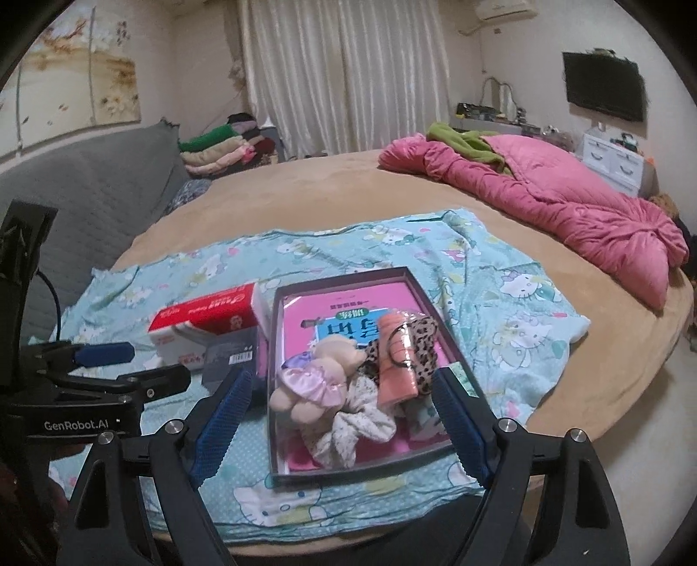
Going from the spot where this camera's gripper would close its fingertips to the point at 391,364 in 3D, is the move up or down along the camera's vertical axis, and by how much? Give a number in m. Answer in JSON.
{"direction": "down", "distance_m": 0.024}

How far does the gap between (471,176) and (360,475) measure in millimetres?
901

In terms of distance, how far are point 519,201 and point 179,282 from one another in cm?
92.8

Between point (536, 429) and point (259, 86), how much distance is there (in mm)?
3075

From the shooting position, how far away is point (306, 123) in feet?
7.774

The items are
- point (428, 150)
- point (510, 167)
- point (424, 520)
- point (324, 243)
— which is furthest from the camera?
point (428, 150)

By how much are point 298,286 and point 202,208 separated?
2.989 feet

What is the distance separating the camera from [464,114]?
238.3cm

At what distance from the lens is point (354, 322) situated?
393mm

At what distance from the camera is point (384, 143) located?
8.623 ft

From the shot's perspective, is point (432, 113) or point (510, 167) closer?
point (510, 167)

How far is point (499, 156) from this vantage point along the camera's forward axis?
0.810m

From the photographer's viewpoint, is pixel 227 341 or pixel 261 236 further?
pixel 261 236

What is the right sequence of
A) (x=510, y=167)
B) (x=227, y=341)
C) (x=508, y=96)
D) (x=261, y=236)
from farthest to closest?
(x=508, y=96) → (x=510, y=167) → (x=261, y=236) → (x=227, y=341)

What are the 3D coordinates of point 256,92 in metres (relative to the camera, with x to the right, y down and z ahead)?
(-0.875, -2.065, 2.011)

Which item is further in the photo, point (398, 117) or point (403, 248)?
point (398, 117)

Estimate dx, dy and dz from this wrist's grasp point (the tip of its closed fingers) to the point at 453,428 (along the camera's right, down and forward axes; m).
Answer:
(0.041, 0.013, -0.041)

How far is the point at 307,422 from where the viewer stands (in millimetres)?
210

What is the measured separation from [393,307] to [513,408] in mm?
233

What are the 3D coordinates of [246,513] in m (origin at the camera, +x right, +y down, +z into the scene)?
(-0.100, 0.221, 0.197)

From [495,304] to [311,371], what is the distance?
12.15 inches

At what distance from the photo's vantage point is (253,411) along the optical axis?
0.994 ft

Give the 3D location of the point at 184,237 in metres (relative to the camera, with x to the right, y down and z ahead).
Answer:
(-0.548, -0.209, 0.789)

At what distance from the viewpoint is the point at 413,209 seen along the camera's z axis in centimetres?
73.2

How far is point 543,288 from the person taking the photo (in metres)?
0.380

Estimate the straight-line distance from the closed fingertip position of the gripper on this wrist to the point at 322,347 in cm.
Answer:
14.3

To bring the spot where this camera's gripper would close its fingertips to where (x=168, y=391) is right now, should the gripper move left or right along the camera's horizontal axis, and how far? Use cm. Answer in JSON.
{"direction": "left", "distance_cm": 10.4}
